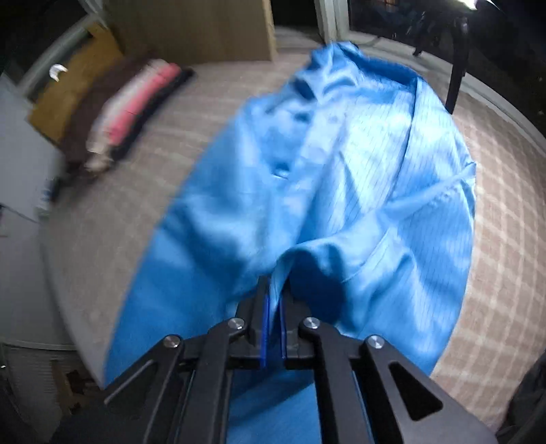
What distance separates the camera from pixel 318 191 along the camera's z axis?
14.6cm

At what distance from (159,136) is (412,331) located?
1.261 feet

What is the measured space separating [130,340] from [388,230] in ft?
0.748

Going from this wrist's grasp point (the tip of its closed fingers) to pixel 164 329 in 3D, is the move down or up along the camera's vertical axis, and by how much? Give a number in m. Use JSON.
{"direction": "down", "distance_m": 0.043}

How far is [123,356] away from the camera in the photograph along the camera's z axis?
13.1 cm

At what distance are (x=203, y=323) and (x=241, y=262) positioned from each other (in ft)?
0.180

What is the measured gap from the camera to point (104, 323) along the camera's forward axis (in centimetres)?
18.4

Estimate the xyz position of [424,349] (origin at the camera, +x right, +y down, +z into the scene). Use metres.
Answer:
(0.101, 0.080, 0.095)

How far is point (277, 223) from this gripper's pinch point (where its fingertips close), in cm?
4.1

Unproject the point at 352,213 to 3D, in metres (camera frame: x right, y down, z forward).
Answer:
(0.055, -0.011, 0.137)

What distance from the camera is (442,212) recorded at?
0.123m

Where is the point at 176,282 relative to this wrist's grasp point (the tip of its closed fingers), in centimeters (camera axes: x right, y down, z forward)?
(-7.7, 0.5, 2.1)

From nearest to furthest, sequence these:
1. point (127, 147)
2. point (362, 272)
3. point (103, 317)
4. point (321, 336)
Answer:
point (321, 336)
point (362, 272)
point (103, 317)
point (127, 147)

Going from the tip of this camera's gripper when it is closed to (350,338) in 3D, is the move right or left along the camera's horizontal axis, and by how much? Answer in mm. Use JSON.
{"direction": "right", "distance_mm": 30}

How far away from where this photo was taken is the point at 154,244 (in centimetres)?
16.7

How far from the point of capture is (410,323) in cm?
10.3

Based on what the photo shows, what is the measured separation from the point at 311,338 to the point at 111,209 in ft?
1.048

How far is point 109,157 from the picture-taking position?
0.827 feet

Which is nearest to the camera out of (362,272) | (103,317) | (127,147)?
(362,272)

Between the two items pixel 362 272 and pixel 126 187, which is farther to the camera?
pixel 126 187

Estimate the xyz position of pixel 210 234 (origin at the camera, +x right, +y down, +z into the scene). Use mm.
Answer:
(-44, 4, 144)

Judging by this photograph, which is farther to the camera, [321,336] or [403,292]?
[403,292]

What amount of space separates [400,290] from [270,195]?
11.1 cm

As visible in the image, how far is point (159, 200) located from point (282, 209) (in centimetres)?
16.3

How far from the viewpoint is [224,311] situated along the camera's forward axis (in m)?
0.132

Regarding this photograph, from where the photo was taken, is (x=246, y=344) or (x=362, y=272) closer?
(x=246, y=344)

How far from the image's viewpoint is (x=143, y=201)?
23.0 centimetres
